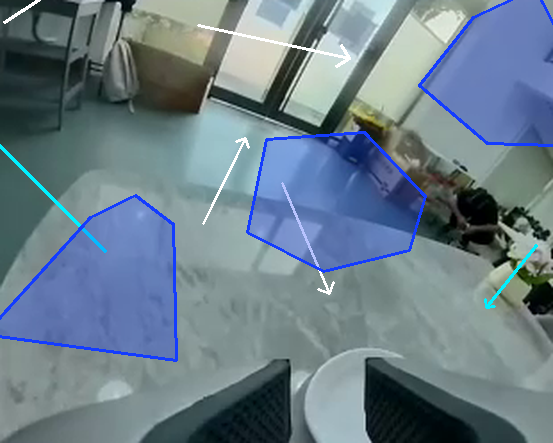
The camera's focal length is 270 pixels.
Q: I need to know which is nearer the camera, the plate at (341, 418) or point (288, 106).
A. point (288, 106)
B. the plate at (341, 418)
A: B. the plate at (341, 418)
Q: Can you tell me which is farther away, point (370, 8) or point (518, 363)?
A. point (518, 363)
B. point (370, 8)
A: B. point (370, 8)
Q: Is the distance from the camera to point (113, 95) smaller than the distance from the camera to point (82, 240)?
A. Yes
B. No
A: B. No
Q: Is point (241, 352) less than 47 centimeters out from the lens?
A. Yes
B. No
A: A. Yes
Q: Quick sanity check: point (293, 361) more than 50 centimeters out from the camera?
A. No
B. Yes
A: A. No
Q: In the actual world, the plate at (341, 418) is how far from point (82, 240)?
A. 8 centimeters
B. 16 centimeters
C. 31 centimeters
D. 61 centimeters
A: C. 31 centimeters
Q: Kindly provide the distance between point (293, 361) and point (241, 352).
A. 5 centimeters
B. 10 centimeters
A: A. 5 centimeters
